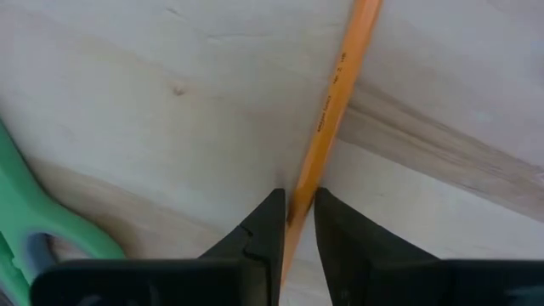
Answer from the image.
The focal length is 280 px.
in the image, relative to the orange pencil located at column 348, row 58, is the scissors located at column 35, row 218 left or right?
left
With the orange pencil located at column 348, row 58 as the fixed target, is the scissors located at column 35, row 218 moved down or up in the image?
up
